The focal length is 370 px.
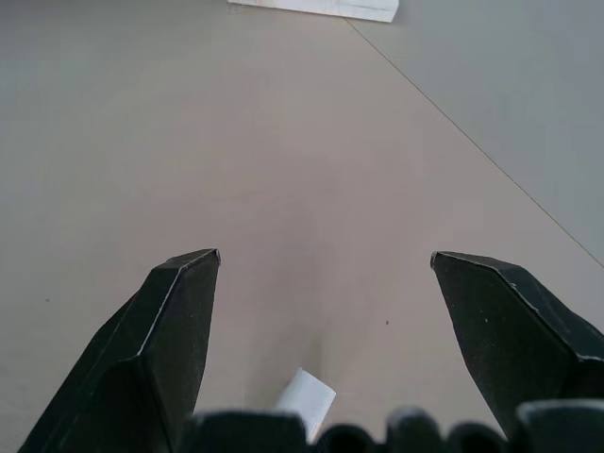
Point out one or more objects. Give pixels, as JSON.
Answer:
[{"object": "charger", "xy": [308, 400]}]

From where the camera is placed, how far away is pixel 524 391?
2.62 inches

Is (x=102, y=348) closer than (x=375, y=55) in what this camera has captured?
Yes

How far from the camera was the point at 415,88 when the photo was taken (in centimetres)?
37.1

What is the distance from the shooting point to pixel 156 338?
62 mm

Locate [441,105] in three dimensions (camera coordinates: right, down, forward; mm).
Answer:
(134, -112, 345)

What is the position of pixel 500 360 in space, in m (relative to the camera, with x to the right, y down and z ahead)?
(0.040, 0.027, 0.072)

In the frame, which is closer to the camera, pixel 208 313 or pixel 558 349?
pixel 558 349

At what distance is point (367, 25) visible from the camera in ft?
1.299

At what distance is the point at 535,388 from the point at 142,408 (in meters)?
0.067

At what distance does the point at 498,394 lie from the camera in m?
0.073

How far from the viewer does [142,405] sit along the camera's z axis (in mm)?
61

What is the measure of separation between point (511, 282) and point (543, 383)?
0.059 ft

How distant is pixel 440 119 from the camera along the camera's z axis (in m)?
0.352

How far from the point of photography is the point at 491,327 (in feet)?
0.247

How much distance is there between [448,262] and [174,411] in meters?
0.070
